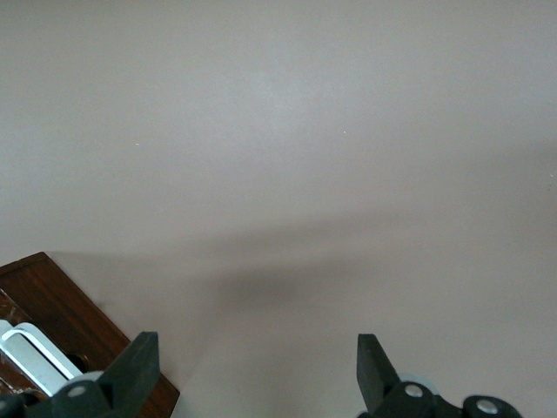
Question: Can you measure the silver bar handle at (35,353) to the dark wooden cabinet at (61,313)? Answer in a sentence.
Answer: The actual distance between the silver bar handle at (35,353) and the dark wooden cabinet at (61,313) is close to 9.2 centimetres.

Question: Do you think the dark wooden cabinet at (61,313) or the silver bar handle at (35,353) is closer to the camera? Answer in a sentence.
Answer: Of the dark wooden cabinet at (61,313) and the silver bar handle at (35,353), the shallower in depth is the silver bar handle.

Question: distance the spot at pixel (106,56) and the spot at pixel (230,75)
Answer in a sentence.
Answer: Measured point to point, the spot at pixel (106,56) and the spot at pixel (230,75) are 19.1 centimetres apart.

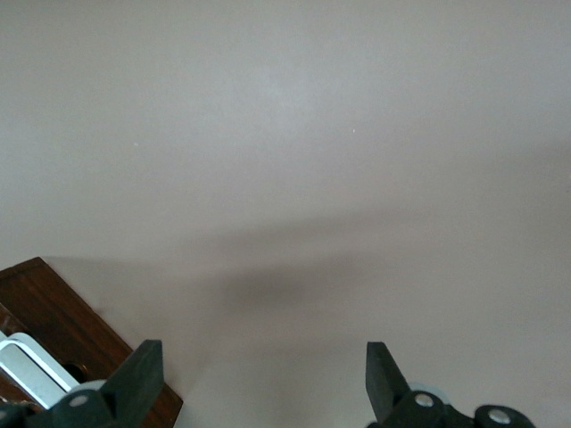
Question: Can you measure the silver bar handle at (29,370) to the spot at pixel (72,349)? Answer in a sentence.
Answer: The actual distance between the silver bar handle at (29,370) and the spot at pixel (72,349) is close to 7.4 centimetres.

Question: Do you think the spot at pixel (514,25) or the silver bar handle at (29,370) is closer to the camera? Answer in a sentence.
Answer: Of the spot at pixel (514,25) and the silver bar handle at (29,370), the shallower in depth is the silver bar handle at (29,370).

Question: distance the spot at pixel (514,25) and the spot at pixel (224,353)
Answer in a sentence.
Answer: Measured point to point, the spot at pixel (514,25) and the spot at pixel (224,353) are 68.3 centimetres apart.

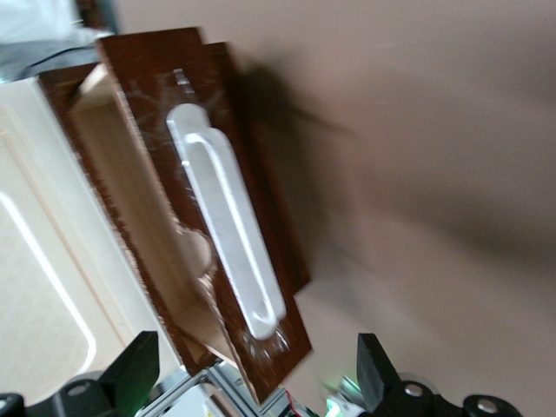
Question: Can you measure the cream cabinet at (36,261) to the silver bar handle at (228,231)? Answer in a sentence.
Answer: The actual distance between the cream cabinet at (36,261) and the silver bar handle at (228,231) is close to 19.2 centimetres.

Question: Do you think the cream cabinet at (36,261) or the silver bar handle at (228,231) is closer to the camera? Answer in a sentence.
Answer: Of the cream cabinet at (36,261) and the silver bar handle at (228,231), the shallower in depth is the silver bar handle.

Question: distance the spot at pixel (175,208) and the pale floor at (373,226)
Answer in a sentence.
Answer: Measured point to point, the spot at pixel (175,208) and the pale floor at (373,226) are 22.4 centimetres apart.

